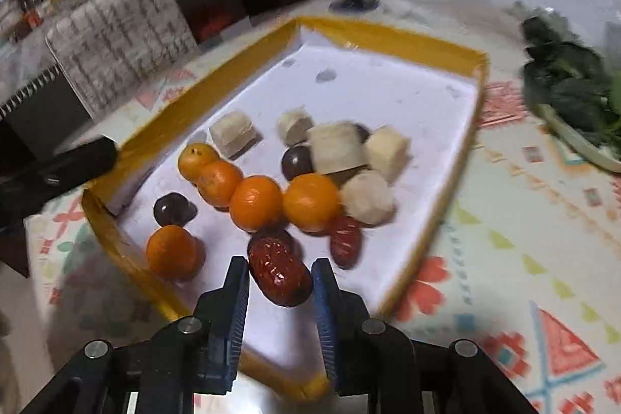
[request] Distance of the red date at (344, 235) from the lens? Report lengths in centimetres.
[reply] I'd say 17.4 cm.
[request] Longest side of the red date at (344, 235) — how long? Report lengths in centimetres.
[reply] close to 3.0 cm
